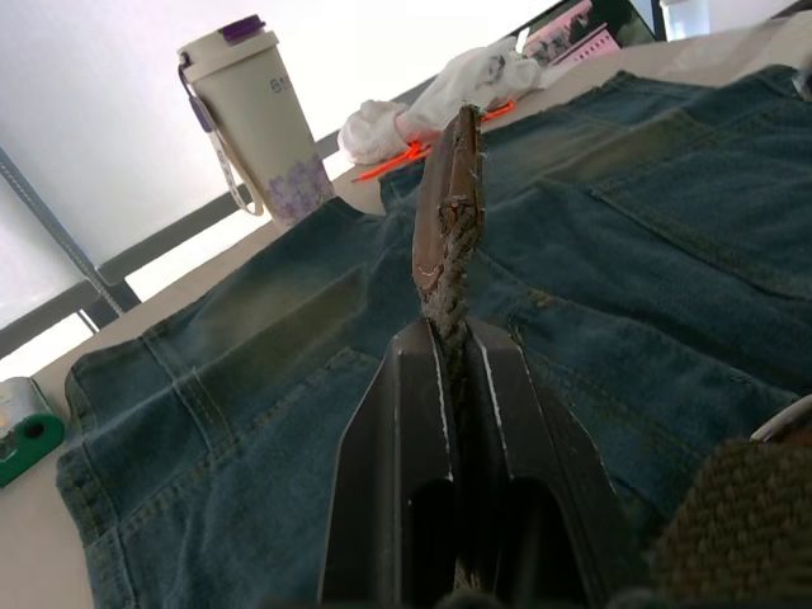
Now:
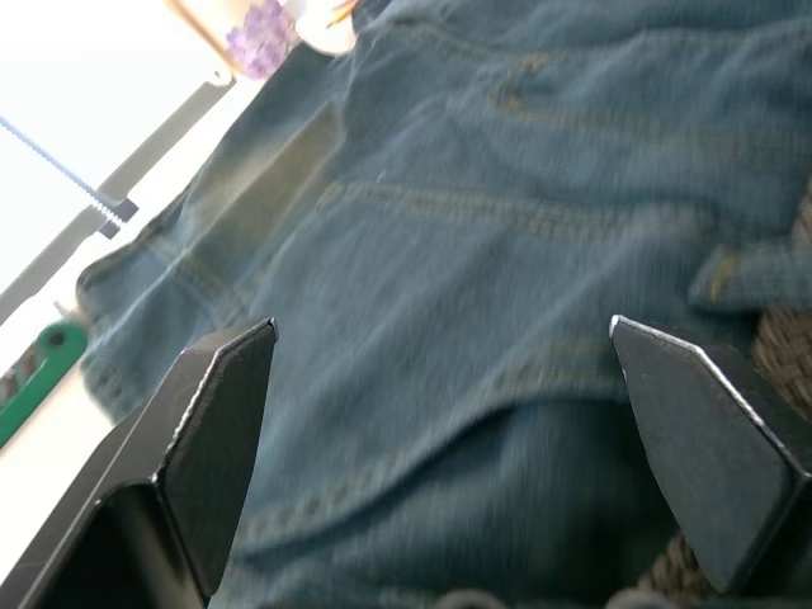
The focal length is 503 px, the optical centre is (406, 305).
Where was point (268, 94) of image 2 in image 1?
[297, 233]
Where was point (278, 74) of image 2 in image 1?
[310, 218]
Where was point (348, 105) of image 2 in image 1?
[372, 278]
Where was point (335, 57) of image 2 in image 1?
[364, 216]
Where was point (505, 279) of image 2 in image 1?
hidden
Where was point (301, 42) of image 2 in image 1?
[335, 197]
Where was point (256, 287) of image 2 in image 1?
[256, 430]
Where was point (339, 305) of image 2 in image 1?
hidden
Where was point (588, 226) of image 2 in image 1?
hidden
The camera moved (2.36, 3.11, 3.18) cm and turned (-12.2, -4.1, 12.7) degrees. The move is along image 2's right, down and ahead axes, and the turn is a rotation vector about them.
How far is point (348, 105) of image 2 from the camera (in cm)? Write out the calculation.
Same point in image 1: (372, 278)
Lens distortion: small
With the camera's turn undone = (372, 278) rotated by (12.2, 4.1, -12.7) degrees = (390, 173)
Disparity in y = 173 − 105 = 68 px
Pixels from centre = 173 − 305 = -132 px
Depth = (focal length × move down − pixels from centre × move ahead) / disparity = (503 × 3.11 − (-132) × 3.18) / 68 = (1564.33 − (-419.76)) / 68 = 1984.09 / 68 = 29.2 cm
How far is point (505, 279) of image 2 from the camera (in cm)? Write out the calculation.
Same point in image 1: hidden, so can't triangulate
Estimated depth ≈ 15.1 cm
